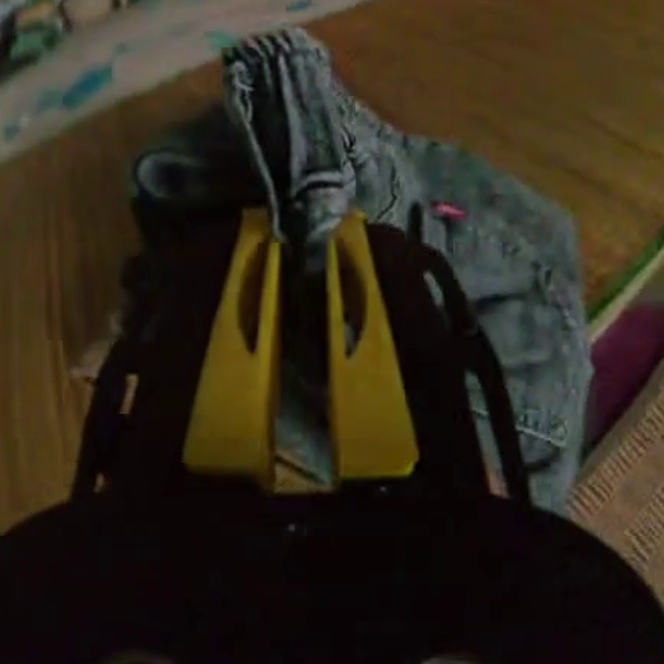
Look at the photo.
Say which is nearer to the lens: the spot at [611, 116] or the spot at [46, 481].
the spot at [46, 481]

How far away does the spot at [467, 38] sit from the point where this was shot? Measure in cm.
74.8 cm

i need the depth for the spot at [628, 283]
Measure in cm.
42.3 cm

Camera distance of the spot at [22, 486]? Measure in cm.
41.0 cm

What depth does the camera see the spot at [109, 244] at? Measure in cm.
58.9 cm

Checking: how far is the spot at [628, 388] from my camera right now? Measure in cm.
37.4 cm

